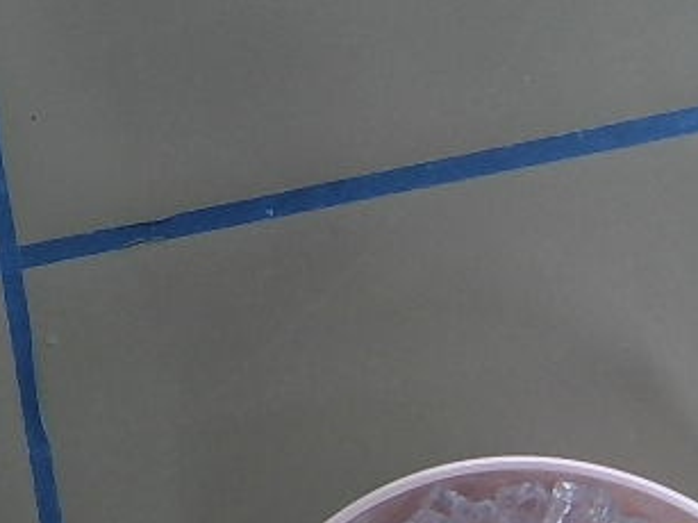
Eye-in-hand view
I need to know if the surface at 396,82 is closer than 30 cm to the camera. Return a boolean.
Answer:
false
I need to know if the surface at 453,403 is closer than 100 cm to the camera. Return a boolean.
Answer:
true
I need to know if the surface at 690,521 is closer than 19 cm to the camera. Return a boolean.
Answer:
false
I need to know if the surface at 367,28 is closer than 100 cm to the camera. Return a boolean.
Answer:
true
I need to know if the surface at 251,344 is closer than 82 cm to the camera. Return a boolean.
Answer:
true
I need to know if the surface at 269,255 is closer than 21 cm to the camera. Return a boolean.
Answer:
false
